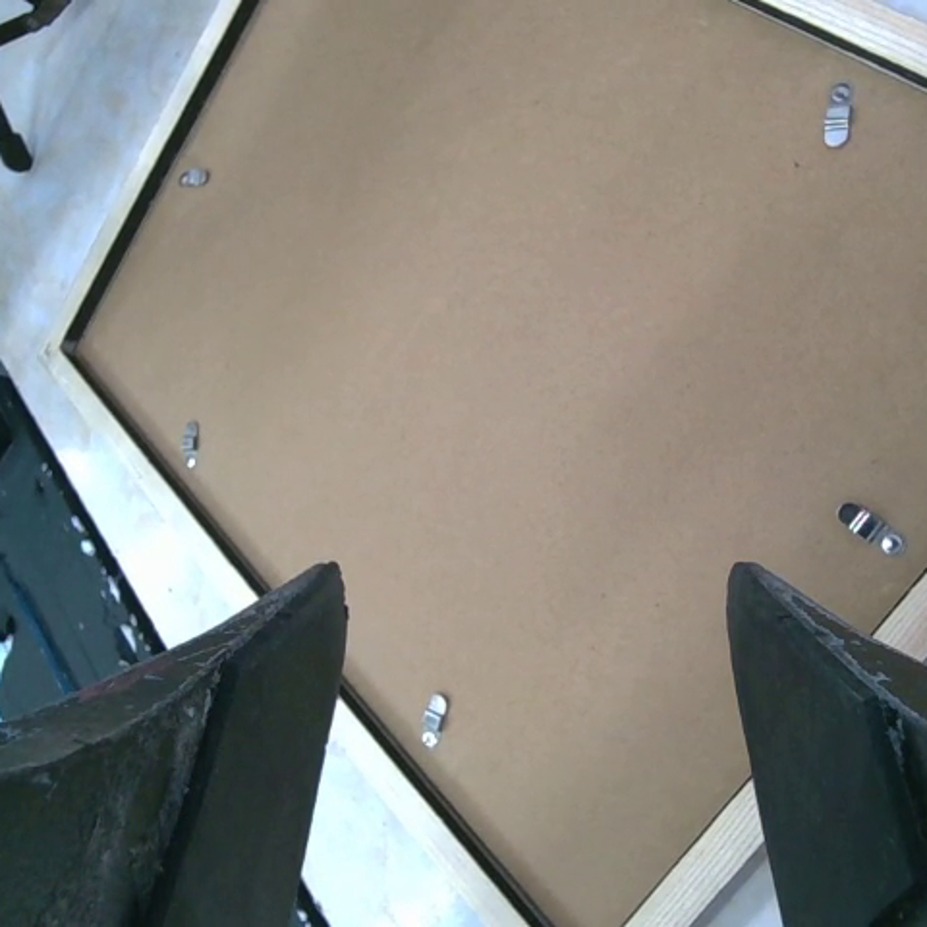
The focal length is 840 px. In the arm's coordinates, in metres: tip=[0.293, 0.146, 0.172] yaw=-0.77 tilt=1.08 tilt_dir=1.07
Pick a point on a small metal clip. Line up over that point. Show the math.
Small metal clip: pixel (839, 114)
Spot straight below the gripper: (743, 588)
Gap right in the picture ≈ 0.041 m
Gap up in the picture ≈ 0.159 m
Picture right, in the arm's axes = (cos(yaw), sin(yaw)) = (cos(-0.77), sin(-0.77)) = (0.718, -0.696)
Picture up, in the arm's axes = (-sin(yaw), cos(yaw)) = (0.696, 0.718)
Move = gap right × picture right + gap up × picture up = 0.041 × (0.718, -0.696) + 0.159 × (0.696, 0.718) = (0.140, 0.086) m
Goal = tip + move = (0.293, 0.146) + (0.140, 0.086) = (0.433, 0.232) m
Length of the move = √(0.140² + 0.086²) = 0.164 m
Lined up already (within 0.02 m)? 0.164 ≥ 0.02, so no
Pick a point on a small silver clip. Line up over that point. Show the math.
Small silver clip: pixel (435, 700)
Spot straight below the gripper: (743, 588)
Gap right in the picture ≈ -0.129 m
Gap up in the picture ≈ -0.046 m
Picture right, in the arm's axes = (cos(yaw), sin(yaw)) = (cos(-0.77), sin(-0.77)) = (0.718, -0.696)
Picture up, in the arm's axes = (-sin(yaw), cos(yaw)) = (0.696, 0.718)
Move = gap right × picture right + gap up × picture up = -0.129 × (0.718, -0.696) + (-0.046) × (0.696, 0.718) = (-0.125, 0.057) m
Goal = tip + move = (0.293, 0.146) + (-0.125, 0.057) = (0.168, 0.203) m
Length of the move = √((-0.125)² + 0.057²) = 0.137 m
Lined up already (within 0.02 m)? 0.137 ≥ 0.02, so no
